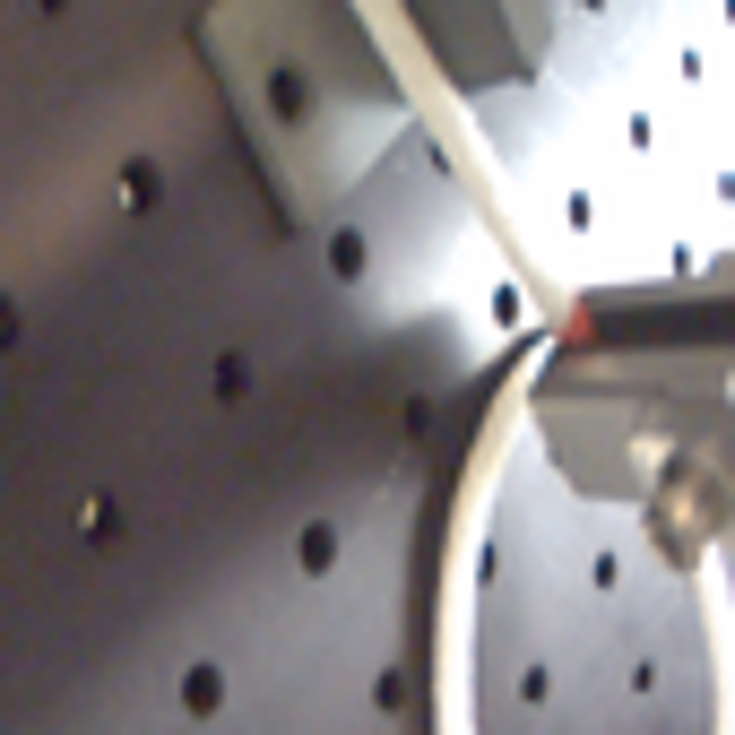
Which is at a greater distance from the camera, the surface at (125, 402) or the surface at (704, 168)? the surface at (704, 168)
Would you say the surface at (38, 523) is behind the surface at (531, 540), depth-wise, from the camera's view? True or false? false
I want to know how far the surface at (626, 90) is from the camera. 179 mm
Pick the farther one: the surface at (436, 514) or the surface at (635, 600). the surface at (635, 600)
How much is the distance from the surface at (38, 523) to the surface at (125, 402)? 17 mm
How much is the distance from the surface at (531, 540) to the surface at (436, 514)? 24 mm
